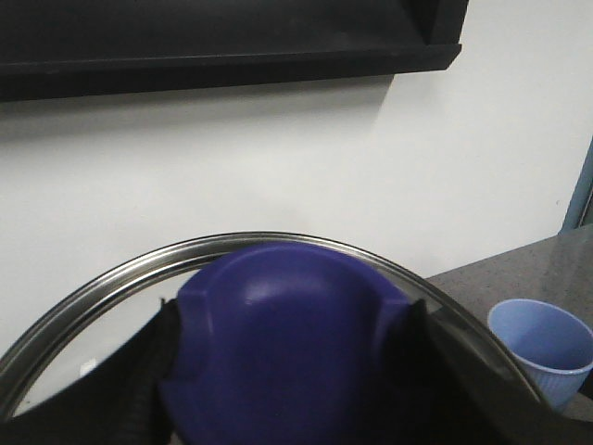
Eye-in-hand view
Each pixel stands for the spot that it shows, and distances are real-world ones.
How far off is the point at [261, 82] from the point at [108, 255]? approx 20.0 centimeters
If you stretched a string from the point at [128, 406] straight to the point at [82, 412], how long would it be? Close to 0.9 centimeters.
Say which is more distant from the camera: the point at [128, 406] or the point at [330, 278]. I'd go with the point at [330, 278].
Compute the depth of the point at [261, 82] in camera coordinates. I'd say 32.9 centimeters.
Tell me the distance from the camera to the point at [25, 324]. Around 38.5 centimeters.
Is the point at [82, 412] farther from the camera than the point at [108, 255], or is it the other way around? The point at [108, 255] is further.
